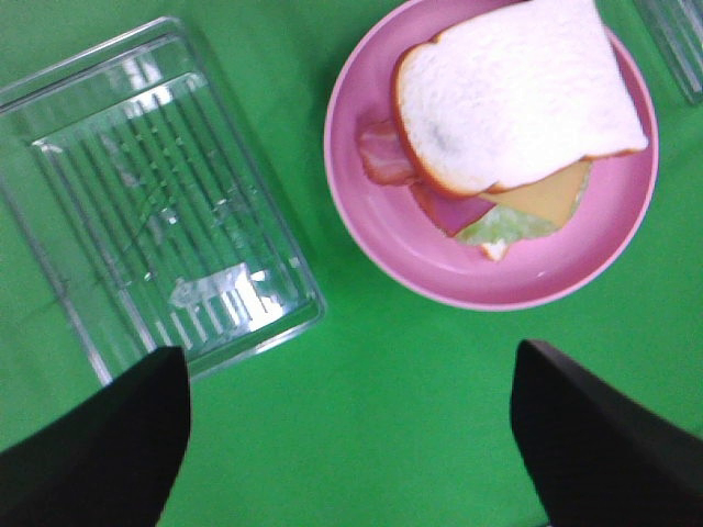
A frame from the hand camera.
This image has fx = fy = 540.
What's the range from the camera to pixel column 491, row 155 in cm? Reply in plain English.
30.7 cm from the camera.

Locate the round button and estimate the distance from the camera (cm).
I don't see a round button.

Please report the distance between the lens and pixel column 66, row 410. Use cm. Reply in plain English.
Looks like 35.3 cm.

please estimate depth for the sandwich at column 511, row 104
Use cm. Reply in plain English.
Depth: 30.6 cm.

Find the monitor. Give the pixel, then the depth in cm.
The camera can't see the monitor from here.

